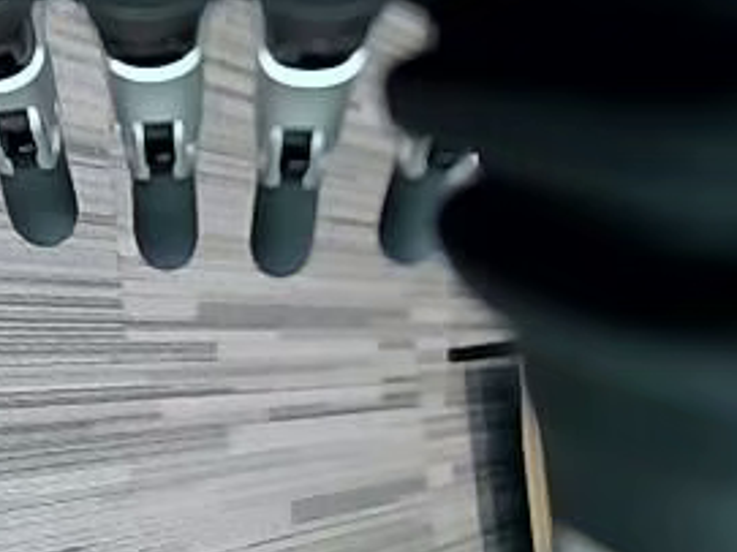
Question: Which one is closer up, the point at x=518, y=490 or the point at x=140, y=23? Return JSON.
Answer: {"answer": "point at x=140, y=23"}

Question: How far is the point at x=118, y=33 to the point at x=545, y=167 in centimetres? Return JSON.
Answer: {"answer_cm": 7.5}

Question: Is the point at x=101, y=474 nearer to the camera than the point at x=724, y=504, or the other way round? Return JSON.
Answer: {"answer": "point at x=724, y=504"}

